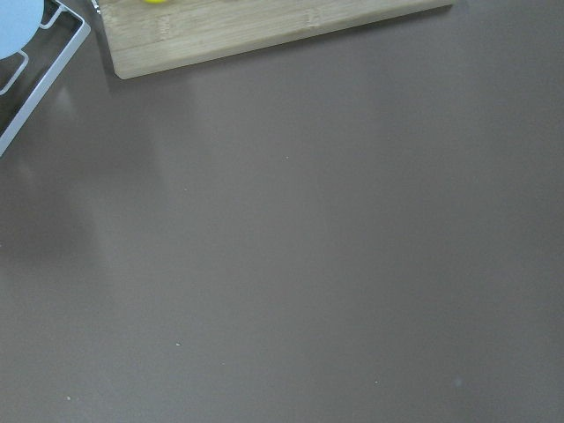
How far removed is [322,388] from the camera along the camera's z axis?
38.2 cm

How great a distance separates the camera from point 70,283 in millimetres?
373

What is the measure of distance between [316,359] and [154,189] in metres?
0.22

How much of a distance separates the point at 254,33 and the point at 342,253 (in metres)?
0.22

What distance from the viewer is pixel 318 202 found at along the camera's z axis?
0.39 m

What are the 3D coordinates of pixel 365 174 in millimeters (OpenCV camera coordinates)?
(78, -38, 388)

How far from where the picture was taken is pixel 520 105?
15.64 inches

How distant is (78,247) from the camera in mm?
374

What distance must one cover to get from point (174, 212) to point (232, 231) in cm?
5.5

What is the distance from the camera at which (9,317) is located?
0.37 m

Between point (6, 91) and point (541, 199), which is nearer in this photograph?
point (6, 91)

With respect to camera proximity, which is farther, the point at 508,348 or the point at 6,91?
the point at 508,348

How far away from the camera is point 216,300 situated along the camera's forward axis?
0.38 m

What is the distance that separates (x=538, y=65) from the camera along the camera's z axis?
1.310 feet

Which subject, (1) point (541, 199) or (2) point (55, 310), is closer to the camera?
(2) point (55, 310)

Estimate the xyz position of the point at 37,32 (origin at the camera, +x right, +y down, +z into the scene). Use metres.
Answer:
(-0.222, -0.165, 0.370)

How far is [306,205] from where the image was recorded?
38.5 cm

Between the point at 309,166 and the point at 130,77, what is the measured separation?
0.18m

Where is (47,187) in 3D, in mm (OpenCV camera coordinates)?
(-215, -24, 374)

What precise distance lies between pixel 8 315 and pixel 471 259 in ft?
1.42

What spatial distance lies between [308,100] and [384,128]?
7.7cm
